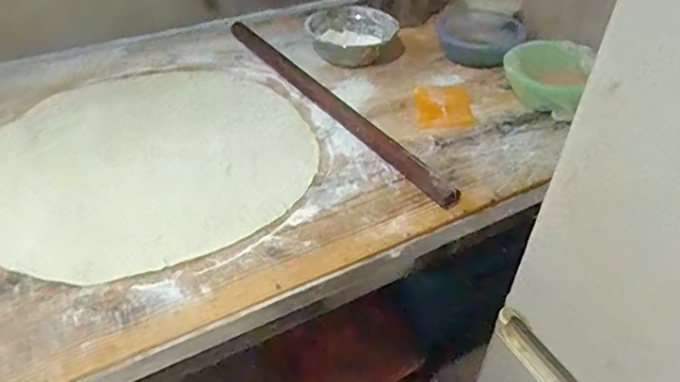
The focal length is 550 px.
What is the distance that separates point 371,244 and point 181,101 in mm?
533

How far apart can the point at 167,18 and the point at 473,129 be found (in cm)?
88.3

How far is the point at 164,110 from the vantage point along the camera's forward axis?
1096mm

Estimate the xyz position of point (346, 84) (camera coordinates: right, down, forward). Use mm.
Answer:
(13, -219, 1128)

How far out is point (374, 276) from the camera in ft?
2.558

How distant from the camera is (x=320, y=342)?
1279 millimetres

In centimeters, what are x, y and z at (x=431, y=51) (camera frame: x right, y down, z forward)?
(20.4, -31.0, 122.1)

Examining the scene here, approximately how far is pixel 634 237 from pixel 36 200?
94.4 centimetres

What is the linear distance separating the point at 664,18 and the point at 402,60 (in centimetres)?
71.7

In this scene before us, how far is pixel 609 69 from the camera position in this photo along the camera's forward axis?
547 mm

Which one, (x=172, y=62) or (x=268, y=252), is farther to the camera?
(x=172, y=62)

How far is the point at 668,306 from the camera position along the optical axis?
609 mm

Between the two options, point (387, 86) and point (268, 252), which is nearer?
point (268, 252)

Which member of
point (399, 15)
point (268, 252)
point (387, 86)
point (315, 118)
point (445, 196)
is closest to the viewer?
point (268, 252)

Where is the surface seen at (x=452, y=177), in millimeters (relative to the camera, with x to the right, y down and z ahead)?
(184, -22, 899)

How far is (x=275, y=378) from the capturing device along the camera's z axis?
1253 millimetres

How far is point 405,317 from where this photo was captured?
4.344 ft

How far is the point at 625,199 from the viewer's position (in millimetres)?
607

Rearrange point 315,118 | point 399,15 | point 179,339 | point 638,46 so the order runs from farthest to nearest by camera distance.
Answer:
point 399,15 → point 315,118 → point 179,339 → point 638,46

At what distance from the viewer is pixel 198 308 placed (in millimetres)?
704

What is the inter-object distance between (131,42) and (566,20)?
39.16 inches

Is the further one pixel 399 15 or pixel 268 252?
pixel 399 15

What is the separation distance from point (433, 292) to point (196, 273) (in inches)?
28.79
